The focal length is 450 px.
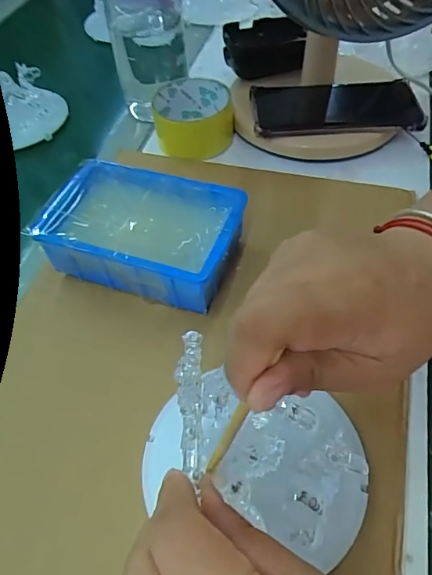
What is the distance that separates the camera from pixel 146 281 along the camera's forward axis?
1.076 feet

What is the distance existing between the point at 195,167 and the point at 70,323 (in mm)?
208

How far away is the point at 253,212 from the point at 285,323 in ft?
1.088

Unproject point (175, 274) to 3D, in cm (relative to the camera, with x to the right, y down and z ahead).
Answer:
(-2.8, -0.9, 30.9)

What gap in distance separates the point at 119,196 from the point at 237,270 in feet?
0.377

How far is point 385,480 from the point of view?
266mm

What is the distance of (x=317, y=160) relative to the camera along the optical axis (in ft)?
1.473

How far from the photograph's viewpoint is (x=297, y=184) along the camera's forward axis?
0.442 m

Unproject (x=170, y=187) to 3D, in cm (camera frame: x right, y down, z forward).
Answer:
(-3.7, -8.1, 36.5)

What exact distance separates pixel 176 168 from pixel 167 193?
11.3cm

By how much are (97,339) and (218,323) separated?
0.316 feet

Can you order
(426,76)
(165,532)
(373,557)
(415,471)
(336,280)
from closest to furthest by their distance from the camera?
1. (165,532)
2. (336,280)
3. (373,557)
4. (415,471)
5. (426,76)

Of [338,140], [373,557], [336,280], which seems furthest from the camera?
[338,140]

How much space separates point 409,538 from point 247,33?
504mm

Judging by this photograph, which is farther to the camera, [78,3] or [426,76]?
[78,3]

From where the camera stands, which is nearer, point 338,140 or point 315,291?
point 315,291

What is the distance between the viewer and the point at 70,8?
876 millimetres

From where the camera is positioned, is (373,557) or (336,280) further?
(373,557)

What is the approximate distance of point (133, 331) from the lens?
351mm

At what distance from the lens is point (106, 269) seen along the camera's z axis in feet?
1.113

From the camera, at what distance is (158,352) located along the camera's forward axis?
1.134 feet

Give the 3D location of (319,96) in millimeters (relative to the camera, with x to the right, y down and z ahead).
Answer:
(113, -209, 490)

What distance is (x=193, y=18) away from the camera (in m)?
0.652
